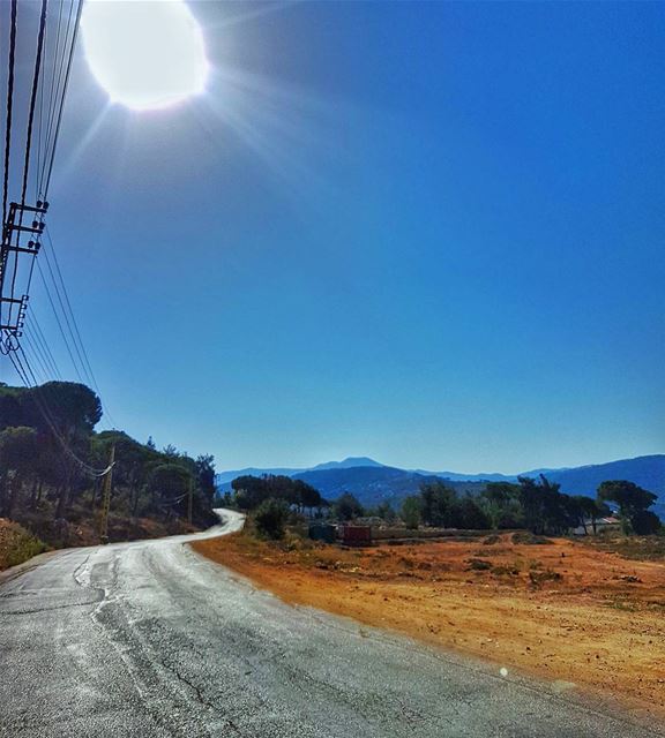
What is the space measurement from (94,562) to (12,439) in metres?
29.8

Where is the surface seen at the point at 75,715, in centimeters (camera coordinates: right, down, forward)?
(-269, 363, 462)

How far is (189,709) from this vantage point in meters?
4.75

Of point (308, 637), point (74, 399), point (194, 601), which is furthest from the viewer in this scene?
point (74, 399)

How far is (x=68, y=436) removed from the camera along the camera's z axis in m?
47.6

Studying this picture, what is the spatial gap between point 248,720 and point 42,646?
4629mm

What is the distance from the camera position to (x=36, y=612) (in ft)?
31.6

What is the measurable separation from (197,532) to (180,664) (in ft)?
217

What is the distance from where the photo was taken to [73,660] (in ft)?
20.9

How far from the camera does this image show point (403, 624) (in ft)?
30.2

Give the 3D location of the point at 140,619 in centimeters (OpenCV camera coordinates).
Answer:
(-385, 504, 886)

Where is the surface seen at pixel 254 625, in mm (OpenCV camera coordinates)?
(-1532, 5051, 8688)

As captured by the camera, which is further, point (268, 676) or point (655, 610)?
point (655, 610)

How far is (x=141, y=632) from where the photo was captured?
7875 millimetres

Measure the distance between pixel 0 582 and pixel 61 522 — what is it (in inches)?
1115

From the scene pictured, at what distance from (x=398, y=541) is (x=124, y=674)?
43341 mm

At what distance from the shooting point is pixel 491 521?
7369 centimetres

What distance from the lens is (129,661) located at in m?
6.27

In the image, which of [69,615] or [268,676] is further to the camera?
[69,615]

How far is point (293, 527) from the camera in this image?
52031 mm

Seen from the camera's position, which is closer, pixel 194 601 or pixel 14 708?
pixel 14 708

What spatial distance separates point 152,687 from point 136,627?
336 centimetres

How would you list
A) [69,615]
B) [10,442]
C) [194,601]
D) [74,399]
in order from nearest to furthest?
1. [69,615]
2. [194,601]
3. [10,442]
4. [74,399]
